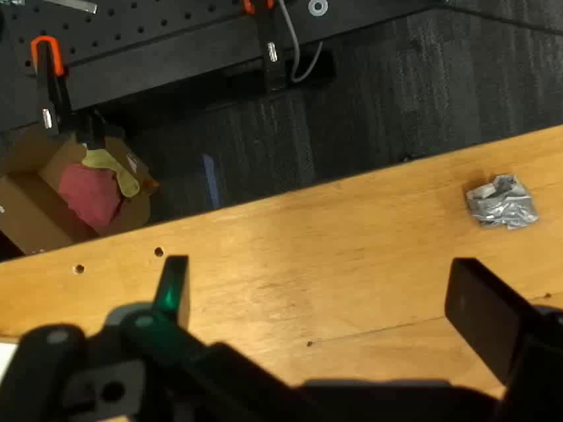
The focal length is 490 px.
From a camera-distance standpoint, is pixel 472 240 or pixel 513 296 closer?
pixel 513 296

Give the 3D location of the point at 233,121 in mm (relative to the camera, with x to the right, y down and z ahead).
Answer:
(-124, -231, 1239)

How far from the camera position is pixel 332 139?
1246mm

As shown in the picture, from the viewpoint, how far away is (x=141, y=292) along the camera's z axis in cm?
45.6

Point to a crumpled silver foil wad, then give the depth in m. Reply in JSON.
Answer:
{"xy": [501, 200], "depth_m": 0.421}

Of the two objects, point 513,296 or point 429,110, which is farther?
point 429,110

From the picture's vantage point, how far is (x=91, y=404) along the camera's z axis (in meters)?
0.107

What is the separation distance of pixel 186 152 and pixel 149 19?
0.779 metres

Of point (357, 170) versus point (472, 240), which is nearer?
point (472, 240)

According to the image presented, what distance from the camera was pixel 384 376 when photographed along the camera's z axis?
466 millimetres

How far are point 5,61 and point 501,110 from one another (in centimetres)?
111.7

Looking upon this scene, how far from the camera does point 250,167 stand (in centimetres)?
125.3

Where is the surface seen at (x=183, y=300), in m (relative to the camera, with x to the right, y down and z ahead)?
(-0.026, 0.024, 0.128)

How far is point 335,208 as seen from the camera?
0.445 m

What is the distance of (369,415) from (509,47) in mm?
1321

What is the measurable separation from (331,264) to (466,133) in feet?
3.027

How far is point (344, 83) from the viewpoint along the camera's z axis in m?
1.230

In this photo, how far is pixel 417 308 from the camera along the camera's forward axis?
0.456 meters
